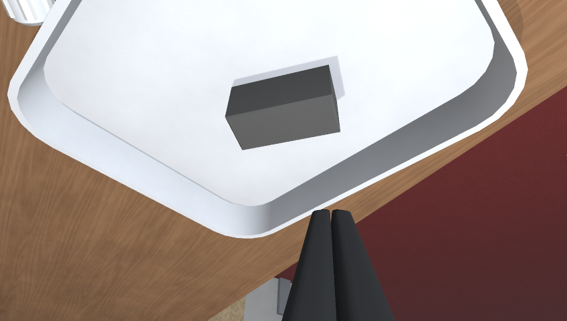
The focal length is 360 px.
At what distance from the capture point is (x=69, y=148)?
25.6 cm

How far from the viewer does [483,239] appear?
1.840 meters

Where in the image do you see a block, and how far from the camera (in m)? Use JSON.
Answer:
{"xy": [283, 108], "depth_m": 0.220}

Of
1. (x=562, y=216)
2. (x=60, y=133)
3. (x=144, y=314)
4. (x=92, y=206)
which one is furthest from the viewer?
(x=562, y=216)

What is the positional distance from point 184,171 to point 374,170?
165mm

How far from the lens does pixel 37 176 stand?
1.098 feet

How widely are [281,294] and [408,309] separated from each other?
101.4 cm

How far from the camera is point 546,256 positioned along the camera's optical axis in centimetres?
194.7

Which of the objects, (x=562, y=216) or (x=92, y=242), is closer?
(x=92, y=242)

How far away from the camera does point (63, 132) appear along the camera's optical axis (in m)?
0.259

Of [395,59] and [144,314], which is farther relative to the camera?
[144,314]

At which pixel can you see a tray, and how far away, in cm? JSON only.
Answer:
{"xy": [185, 65], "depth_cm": 23.9}

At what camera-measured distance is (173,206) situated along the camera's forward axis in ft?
0.988

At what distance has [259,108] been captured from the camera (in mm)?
223

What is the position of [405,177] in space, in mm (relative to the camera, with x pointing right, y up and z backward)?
(109, -15, -320)

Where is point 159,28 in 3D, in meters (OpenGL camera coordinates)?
(-0.077, 0.082, -0.221)

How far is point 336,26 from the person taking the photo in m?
0.216

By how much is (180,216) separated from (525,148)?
4.704ft

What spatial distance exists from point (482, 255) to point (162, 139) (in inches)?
83.46
